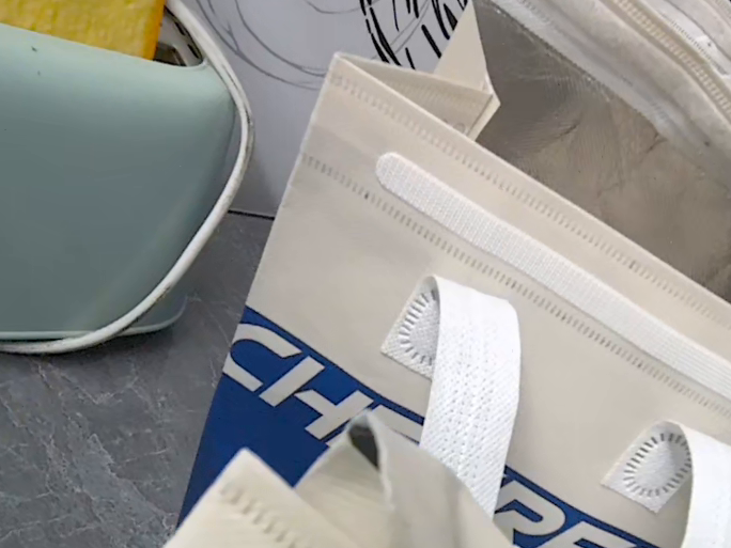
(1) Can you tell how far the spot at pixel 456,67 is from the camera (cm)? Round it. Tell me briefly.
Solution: 26 cm or so.
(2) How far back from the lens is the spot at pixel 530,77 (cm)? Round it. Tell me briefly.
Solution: The spot at pixel 530,77 sits about 28 cm away.
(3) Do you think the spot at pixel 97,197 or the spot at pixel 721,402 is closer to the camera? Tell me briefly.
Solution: Should be the spot at pixel 721,402.
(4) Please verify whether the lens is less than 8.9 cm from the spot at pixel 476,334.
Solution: No
